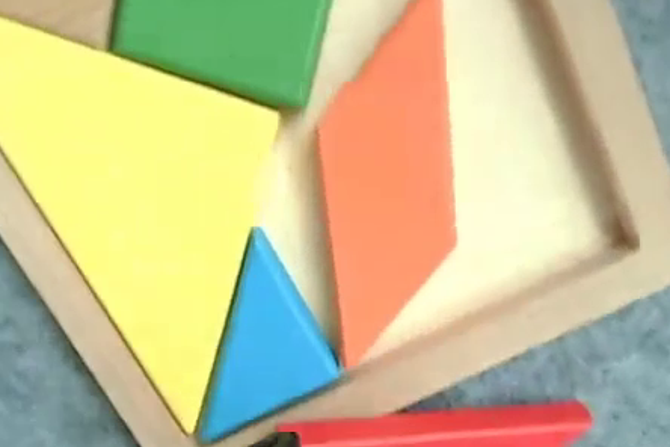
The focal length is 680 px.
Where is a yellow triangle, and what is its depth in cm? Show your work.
Pixel: (139, 160)
Endpoints: (42, 212), (224, 94)
Size in the image = √((224 - 42)² + (212 - 94)²) = 217 px
True size ≈ 4.1 cm
Depth = focal length · true size / size in the image = 680 · 4.1 / 217 = 12.8 cm
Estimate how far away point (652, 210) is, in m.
0.132
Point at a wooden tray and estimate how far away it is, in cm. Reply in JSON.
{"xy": [595, 239], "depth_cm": 13.9}
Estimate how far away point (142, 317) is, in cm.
13.6
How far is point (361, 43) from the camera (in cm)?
12.7
